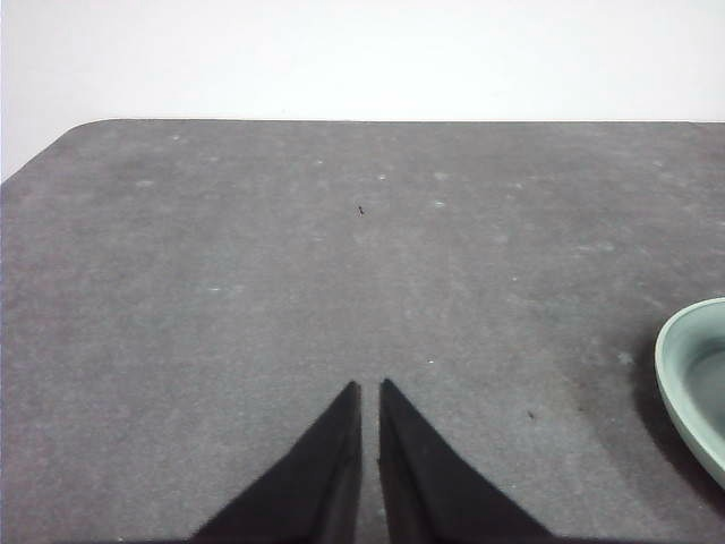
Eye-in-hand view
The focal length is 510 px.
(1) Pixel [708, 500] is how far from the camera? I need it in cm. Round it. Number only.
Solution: 24
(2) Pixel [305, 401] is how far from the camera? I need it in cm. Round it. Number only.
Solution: 28
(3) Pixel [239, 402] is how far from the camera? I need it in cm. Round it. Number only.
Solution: 28
